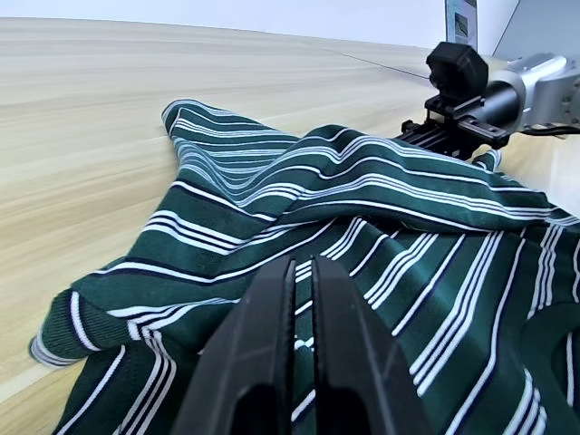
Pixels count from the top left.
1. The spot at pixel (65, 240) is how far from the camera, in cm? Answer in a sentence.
In camera coordinates, the spot at pixel (65, 240) has a depth of 14.8 cm.
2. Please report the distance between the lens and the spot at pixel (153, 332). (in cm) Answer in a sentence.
Seen from the camera, the spot at pixel (153, 332) lies at a depth of 11.0 cm.
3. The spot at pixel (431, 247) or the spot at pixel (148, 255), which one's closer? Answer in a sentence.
Between the spot at pixel (148, 255) and the spot at pixel (431, 247), the one that comes first in depth is the spot at pixel (148, 255).
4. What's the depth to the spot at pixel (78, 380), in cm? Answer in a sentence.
The z-distance from the camera to the spot at pixel (78, 380) is 10.0 cm.
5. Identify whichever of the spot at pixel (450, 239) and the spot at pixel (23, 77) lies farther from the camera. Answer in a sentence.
Seen from the camera, of the spot at pixel (450, 239) and the spot at pixel (23, 77) the further one is the spot at pixel (23, 77).
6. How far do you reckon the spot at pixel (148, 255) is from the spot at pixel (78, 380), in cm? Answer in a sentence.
The actual distance between the spot at pixel (148, 255) and the spot at pixel (78, 380) is close to 5.4 cm.
